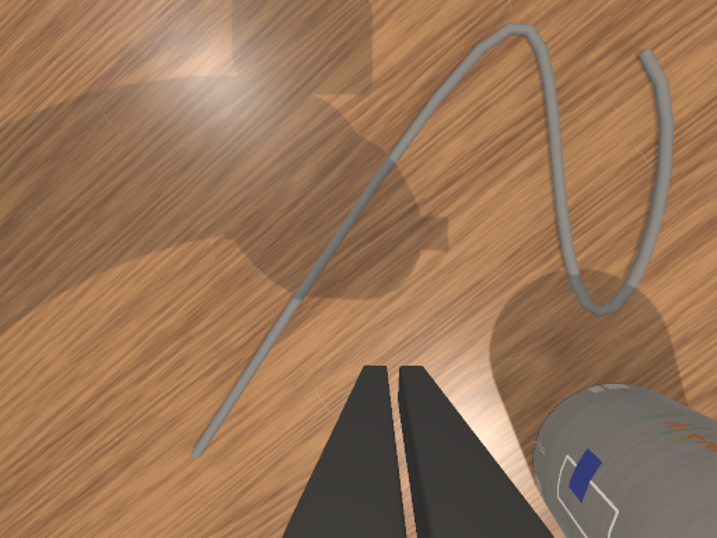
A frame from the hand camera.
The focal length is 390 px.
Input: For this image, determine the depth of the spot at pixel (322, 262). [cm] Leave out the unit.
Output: 18.9
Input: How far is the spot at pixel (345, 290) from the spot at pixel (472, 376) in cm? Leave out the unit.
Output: 7.4
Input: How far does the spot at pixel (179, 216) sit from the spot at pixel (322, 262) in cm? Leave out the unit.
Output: 8.1
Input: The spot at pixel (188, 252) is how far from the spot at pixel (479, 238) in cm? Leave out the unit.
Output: 14.9
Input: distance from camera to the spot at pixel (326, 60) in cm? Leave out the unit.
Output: 19.5
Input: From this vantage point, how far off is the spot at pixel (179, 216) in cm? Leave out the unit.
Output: 20.3
